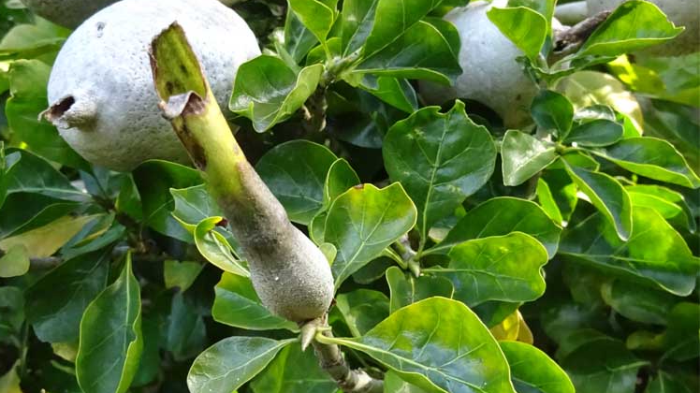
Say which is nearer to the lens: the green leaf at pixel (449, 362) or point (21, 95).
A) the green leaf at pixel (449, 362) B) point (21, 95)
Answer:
A)
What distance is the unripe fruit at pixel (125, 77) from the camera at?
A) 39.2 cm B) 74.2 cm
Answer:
A)
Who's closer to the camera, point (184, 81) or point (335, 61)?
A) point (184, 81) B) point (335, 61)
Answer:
A)
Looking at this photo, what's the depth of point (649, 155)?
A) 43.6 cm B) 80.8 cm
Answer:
A)
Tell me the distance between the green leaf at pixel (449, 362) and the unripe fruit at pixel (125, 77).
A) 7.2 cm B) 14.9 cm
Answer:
B)
